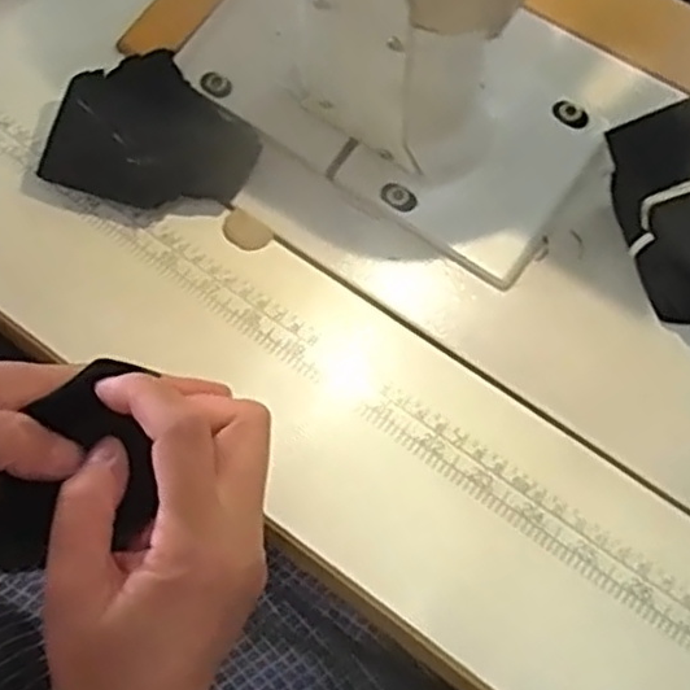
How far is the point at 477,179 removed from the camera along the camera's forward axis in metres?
0.418

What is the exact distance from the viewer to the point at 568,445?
15.74 inches

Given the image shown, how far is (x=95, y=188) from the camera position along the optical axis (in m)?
0.400

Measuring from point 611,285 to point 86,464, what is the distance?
0.834ft

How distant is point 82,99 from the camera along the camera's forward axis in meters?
0.411

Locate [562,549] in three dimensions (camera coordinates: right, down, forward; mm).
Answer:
(89, 84, 378)

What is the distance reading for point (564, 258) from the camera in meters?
0.417

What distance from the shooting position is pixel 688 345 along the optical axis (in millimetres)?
409

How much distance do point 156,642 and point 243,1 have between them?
0.332 meters

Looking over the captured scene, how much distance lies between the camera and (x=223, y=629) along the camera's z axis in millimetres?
304

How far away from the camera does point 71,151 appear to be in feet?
1.316

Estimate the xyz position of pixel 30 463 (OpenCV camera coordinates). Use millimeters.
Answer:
(-112, 41, 298)

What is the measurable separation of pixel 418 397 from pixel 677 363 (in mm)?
119

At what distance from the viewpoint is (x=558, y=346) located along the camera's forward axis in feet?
1.357

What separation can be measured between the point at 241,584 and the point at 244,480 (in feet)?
0.117

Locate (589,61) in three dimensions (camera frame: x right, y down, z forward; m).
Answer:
(0.124, -0.147, 0.447)

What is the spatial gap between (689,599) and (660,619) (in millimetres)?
15
